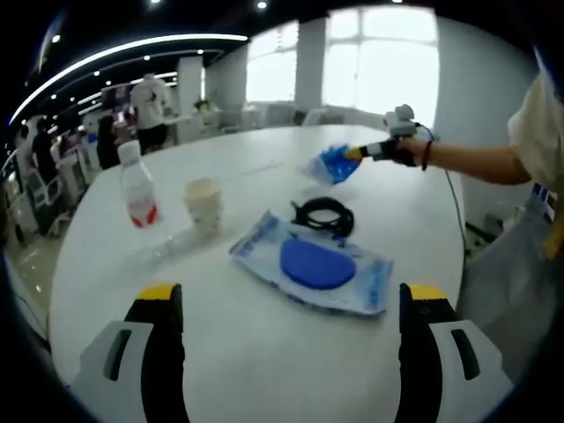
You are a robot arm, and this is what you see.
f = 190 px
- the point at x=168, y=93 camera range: 177.5 centimetres
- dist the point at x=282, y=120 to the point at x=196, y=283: 259.2 centimetres
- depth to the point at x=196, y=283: 20.8 centimetres
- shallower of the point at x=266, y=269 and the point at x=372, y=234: the point at x=266, y=269
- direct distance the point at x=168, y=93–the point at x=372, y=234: 278.1 centimetres
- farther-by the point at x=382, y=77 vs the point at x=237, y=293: 156.2 centimetres
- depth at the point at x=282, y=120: 243.9 centimetres
